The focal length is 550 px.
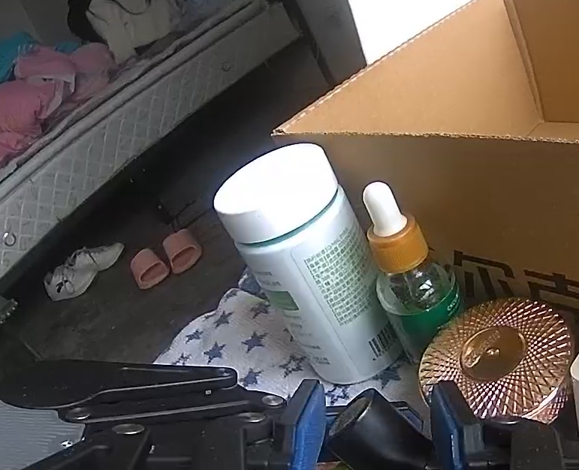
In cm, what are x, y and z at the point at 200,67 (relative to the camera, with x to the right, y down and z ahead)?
(-33.9, -61.3, 200.1)

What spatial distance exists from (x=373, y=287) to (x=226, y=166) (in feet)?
6.007

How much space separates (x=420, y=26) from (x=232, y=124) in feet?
5.784

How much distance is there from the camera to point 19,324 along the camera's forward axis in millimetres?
1881

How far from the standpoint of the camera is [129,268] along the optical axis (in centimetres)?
180.3

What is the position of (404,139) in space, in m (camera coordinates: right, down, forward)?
(0.039, -0.033, 0.189)

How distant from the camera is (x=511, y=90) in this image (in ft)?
1.156

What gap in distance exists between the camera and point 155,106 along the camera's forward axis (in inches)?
74.93

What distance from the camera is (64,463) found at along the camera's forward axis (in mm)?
78

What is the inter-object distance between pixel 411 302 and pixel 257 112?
2.178m

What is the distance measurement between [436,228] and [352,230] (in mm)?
36

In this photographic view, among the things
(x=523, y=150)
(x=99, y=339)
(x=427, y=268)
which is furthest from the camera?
(x=99, y=339)

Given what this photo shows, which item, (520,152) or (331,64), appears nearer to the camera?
(520,152)

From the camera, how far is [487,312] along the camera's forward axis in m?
0.193

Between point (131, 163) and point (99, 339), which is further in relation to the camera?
point (131, 163)

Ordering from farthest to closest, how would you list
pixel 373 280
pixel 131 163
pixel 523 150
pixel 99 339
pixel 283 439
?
1. pixel 131 163
2. pixel 99 339
3. pixel 373 280
4. pixel 523 150
5. pixel 283 439

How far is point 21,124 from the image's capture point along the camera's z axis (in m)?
1.907

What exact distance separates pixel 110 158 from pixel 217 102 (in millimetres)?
498

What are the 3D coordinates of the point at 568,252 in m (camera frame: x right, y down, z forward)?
(0.088, 0.005, 0.163)

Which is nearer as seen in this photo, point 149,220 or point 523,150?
point 523,150

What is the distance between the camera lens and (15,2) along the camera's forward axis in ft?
11.779

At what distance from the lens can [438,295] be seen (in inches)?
8.15

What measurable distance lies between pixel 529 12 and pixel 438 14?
21.7 centimetres
